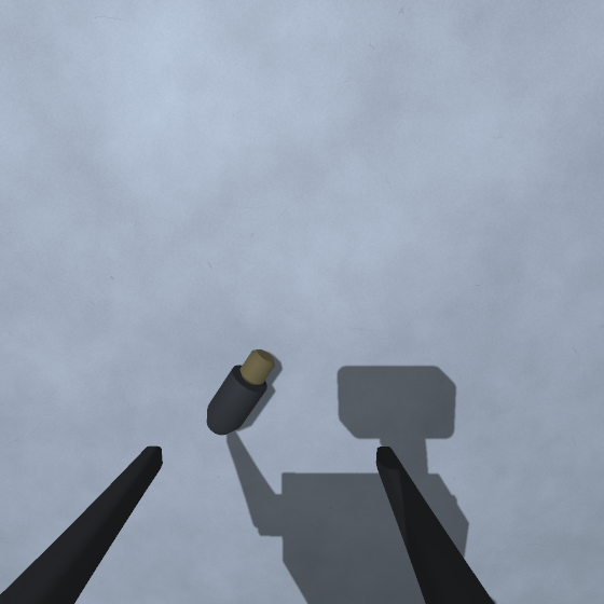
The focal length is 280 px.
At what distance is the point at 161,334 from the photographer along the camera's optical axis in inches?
5.61

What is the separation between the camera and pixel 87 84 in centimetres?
12.1

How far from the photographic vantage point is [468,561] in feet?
0.558

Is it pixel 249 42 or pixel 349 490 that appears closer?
pixel 249 42

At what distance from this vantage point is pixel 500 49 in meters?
0.117

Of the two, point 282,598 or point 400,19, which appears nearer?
point 400,19

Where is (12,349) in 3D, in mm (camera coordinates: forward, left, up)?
(145, 148, -24)

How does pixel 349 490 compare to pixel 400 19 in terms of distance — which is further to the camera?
pixel 349 490

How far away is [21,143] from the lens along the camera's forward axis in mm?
125

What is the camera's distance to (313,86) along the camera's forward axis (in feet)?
0.395

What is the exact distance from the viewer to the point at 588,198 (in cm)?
12.9

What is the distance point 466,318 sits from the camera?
140 millimetres

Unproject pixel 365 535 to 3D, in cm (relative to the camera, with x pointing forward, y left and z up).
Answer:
(16.7, -3.7, -13.7)

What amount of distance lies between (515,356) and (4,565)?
31.9 cm

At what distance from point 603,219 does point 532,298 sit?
46mm

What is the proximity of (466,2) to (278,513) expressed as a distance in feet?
0.854

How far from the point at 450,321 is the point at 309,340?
7.1 cm
